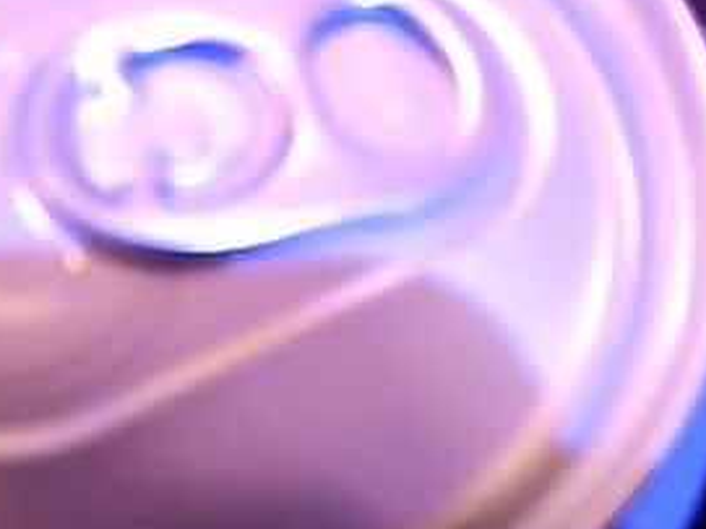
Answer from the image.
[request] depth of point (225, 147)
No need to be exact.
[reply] About 82 millimetres.
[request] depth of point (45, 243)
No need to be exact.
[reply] About 77 millimetres.
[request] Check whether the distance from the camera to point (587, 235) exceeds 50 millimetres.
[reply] Yes.
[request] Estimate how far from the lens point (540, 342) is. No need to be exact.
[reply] About 77 millimetres.
